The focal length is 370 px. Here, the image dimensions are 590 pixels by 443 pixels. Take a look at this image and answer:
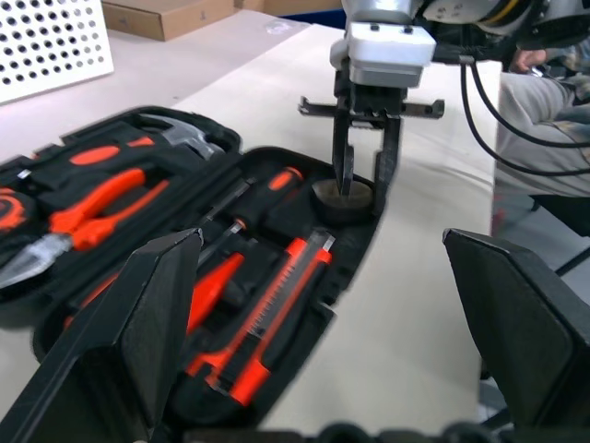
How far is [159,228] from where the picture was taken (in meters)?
0.254

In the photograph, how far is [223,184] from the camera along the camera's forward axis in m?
0.301

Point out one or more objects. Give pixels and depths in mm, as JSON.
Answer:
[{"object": "tan tape roll", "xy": [359, 197], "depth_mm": 299}]

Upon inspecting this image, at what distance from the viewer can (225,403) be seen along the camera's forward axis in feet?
0.587

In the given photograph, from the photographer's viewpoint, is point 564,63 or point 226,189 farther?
point 564,63

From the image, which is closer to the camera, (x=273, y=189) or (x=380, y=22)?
(x=380, y=22)

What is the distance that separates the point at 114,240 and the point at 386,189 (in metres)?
0.200

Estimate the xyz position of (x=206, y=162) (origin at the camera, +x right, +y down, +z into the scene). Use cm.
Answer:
(-7.8, -5.4, 31.9)

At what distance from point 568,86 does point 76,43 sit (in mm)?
1188

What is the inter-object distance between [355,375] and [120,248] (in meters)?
0.168

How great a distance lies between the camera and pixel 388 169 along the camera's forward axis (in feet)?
0.917

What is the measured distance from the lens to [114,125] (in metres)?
0.344

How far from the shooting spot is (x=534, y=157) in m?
0.928

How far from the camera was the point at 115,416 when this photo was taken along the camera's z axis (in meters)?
0.062

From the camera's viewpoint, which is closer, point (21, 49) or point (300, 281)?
point (300, 281)

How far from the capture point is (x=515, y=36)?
1.007ft

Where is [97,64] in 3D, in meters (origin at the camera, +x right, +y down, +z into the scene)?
(-0.257, -0.208, 0.467)

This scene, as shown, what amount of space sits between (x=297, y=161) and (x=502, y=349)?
0.274 meters
